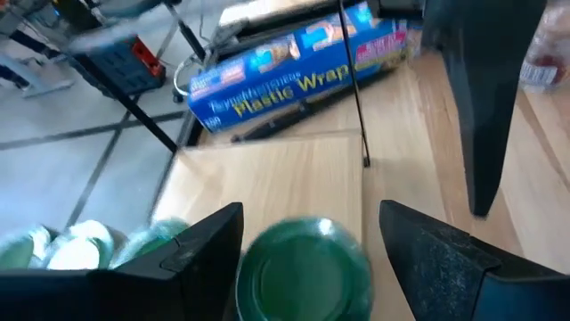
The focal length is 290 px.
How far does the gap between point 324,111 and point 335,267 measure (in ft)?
0.872

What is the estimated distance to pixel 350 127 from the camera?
0.313m

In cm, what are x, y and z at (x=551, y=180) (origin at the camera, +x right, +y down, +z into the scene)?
(20.4, 1.4, 22.0)

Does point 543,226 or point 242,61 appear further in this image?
point 242,61

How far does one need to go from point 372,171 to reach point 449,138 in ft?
0.251

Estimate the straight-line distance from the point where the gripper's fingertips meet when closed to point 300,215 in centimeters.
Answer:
11.7

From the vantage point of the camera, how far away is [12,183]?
2.102 metres

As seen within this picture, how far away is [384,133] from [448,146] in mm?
60

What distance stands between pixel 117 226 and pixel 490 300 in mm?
1729

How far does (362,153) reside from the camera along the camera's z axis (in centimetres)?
23.8

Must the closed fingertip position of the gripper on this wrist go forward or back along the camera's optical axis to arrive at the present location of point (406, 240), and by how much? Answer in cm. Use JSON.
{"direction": "back", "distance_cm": 2.3}

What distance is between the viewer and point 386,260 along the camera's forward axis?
228mm

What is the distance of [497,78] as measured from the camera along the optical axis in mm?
94

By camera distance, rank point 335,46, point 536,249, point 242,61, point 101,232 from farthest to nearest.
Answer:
point 242,61 > point 335,46 > point 536,249 > point 101,232

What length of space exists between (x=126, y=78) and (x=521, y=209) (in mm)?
2379

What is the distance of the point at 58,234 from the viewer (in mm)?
151

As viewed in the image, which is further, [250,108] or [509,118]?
[250,108]

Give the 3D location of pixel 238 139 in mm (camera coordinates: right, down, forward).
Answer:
(-59, -28, 353)

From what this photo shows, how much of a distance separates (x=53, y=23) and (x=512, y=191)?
3.668 m

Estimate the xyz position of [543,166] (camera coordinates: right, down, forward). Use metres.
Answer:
(0.204, 0.003, 0.227)

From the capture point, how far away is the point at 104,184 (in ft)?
5.658

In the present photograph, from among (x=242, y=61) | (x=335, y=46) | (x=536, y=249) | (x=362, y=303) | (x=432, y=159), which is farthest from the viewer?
(x=242, y=61)

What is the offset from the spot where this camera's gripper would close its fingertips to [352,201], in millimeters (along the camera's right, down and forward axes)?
(39, 10, 107)

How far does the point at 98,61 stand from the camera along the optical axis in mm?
1959

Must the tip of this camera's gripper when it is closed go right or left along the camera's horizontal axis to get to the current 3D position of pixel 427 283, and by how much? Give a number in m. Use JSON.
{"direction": "right", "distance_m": 0.028}

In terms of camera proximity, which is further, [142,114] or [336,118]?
[336,118]

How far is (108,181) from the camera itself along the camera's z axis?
5.661 feet
